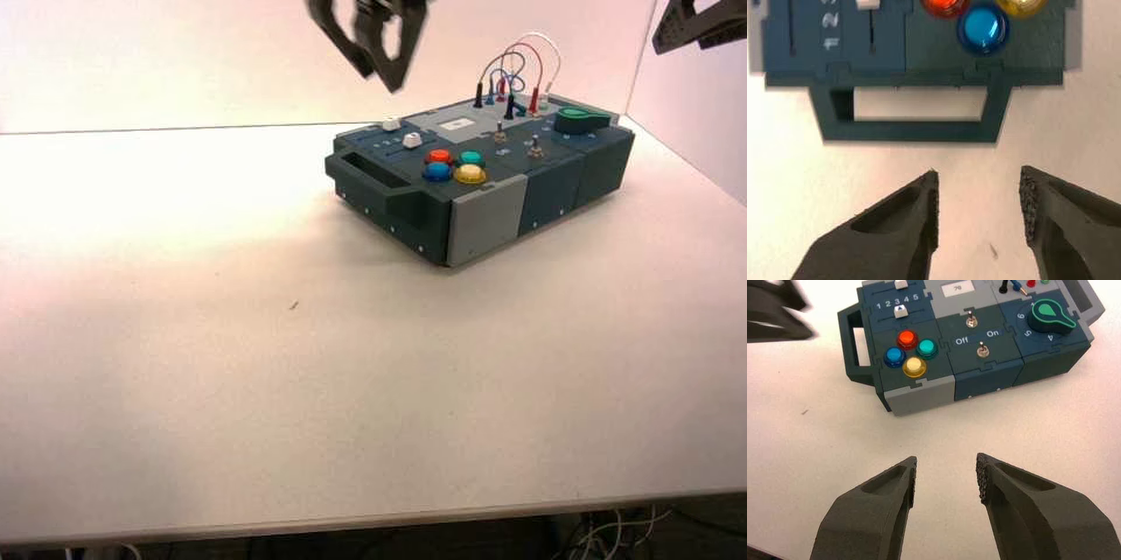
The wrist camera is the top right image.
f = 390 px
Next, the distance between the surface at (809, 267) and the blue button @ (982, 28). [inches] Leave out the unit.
7.2
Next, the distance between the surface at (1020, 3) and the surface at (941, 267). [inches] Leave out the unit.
9.4
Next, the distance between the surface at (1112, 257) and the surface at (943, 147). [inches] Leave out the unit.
10.4
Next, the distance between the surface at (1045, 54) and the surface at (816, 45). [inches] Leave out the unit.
5.8
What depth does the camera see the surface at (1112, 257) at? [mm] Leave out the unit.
75
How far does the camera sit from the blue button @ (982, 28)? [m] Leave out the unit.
0.227
